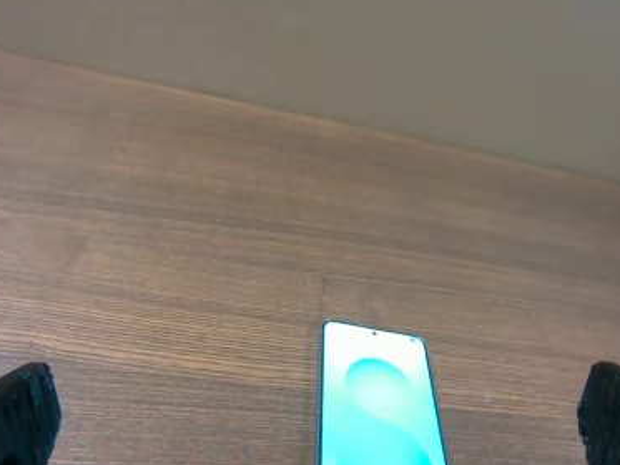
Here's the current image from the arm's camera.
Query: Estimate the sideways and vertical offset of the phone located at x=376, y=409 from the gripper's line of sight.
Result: About 30 mm right and 163 mm down.
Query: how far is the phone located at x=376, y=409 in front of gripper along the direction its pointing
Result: It's 147 mm.
